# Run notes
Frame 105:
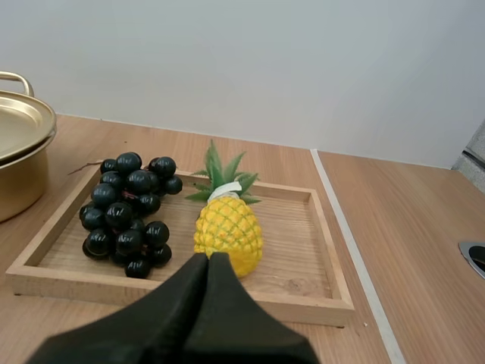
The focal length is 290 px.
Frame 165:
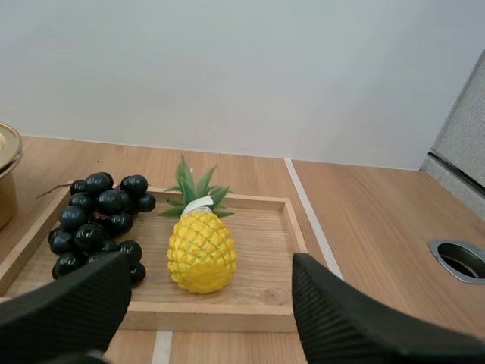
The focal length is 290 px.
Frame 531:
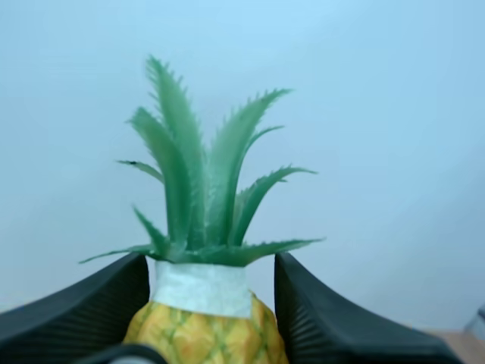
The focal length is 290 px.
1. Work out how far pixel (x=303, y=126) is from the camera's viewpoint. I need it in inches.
11.1
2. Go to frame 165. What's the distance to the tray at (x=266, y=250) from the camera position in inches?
12.1
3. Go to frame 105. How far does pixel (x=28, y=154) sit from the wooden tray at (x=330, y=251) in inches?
11.2
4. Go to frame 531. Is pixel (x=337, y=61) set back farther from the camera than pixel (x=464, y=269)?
no
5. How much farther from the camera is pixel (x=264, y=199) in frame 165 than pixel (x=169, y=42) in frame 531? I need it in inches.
4.9
